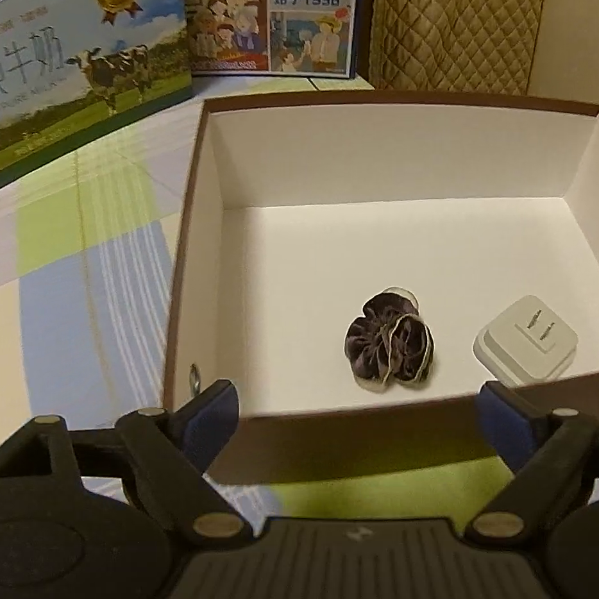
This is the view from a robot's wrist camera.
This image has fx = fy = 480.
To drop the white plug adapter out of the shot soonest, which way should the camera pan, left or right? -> left
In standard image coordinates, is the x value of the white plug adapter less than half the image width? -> no
